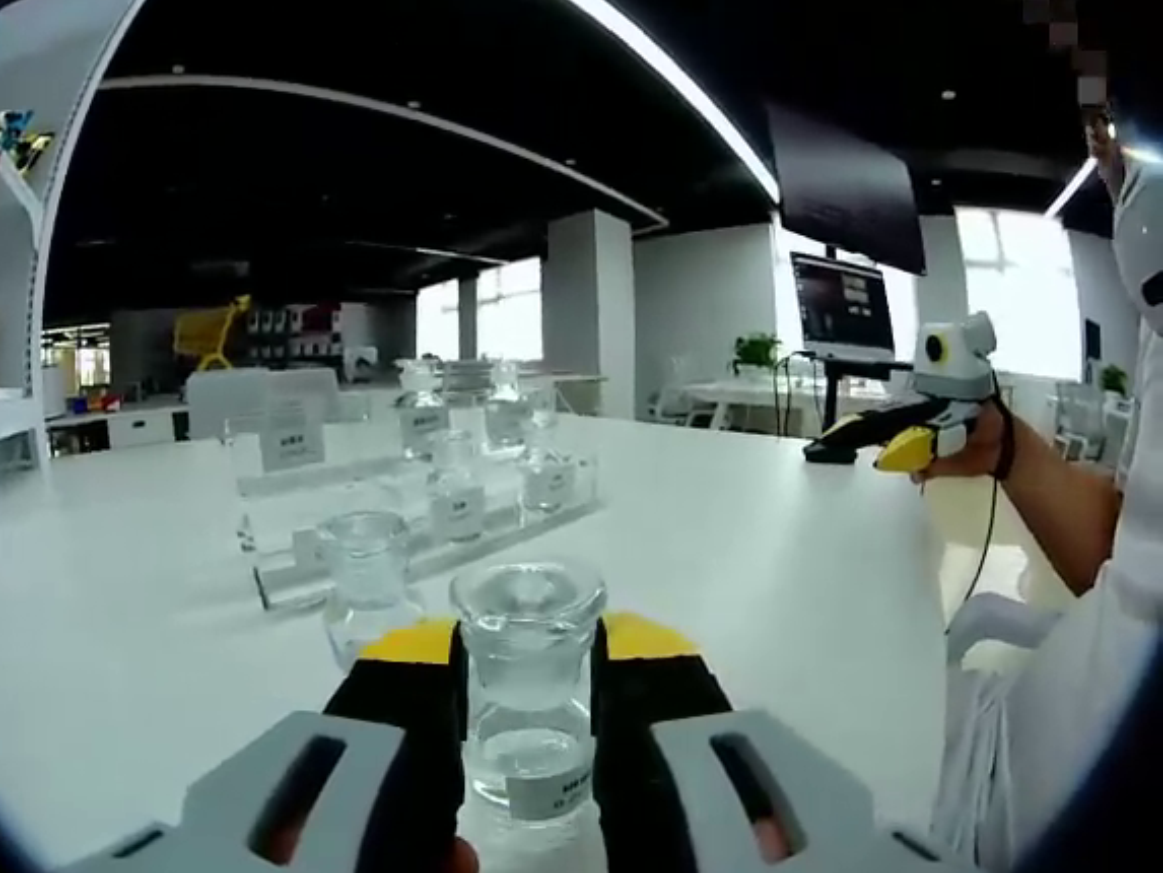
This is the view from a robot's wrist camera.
If a point cloud filter discards everything nearer than a cutoff distance, which of the small bottle at pixel <457, 498> or the monitor at pixel <841, 295> could survive while the other is cut?
1) the small bottle 2) the monitor
-> 2
Which direction, right or left, must x grow across the image so that the small bottle at pixel <457, 498> gets a smaller x than the monitor at pixel <841, 295>?
1) right 2) left
-> 1
A curtain drawn across the picture starting from the right side would cover which first, the small bottle at pixel <457, 498> or the monitor at pixel <841, 295>?
1) the small bottle 2) the monitor
-> 2
If both were the same real size, which would look smaller in the photo: the monitor at pixel <841, 295> or the small bottle at pixel <457, 498>?
1) the small bottle 2) the monitor
-> 2
